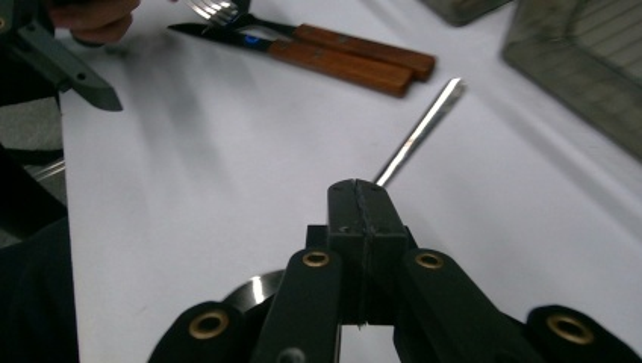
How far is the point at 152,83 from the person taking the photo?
0.239 metres

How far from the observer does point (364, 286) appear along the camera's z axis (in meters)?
0.074

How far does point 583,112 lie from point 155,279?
226mm

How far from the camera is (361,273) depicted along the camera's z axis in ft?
0.240

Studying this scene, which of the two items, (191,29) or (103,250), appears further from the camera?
(191,29)

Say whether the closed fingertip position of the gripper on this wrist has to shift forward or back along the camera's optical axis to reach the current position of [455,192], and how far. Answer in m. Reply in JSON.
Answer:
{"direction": "forward", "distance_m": 0.044}

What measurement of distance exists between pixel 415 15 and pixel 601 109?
12.7 centimetres

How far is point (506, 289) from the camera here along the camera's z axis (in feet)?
0.434

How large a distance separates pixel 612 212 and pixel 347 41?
0.535 feet

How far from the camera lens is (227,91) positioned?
0.220 meters

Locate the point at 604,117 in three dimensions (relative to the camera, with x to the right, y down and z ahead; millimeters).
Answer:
(131, -30, 151)

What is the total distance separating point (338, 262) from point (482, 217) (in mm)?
108

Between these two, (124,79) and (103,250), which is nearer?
(103,250)

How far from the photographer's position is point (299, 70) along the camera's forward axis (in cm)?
21.7

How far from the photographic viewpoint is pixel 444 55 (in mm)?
202

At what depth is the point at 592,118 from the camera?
157mm

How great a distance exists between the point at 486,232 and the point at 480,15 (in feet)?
0.485

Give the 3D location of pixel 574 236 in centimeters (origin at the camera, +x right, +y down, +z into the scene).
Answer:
(10.7, 2.3, 13.7)

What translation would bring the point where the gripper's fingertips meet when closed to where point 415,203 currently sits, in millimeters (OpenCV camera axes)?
(36, 4, 45)

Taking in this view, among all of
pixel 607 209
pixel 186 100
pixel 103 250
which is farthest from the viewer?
pixel 186 100

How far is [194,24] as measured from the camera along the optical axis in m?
0.261

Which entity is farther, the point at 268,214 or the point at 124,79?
the point at 124,79

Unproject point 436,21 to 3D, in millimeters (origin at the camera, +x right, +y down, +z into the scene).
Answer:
(77, -106, 218)

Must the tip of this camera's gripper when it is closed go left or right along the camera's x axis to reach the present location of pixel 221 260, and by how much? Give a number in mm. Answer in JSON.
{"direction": "left", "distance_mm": 57}

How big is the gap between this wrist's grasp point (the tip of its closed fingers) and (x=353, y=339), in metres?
0.057

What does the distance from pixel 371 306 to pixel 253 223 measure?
0.104 meters

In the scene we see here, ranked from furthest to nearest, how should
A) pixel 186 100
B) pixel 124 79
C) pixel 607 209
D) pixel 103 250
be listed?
pixel 124 79, pixel 186 100, pixel 103 250, pixel 607 209
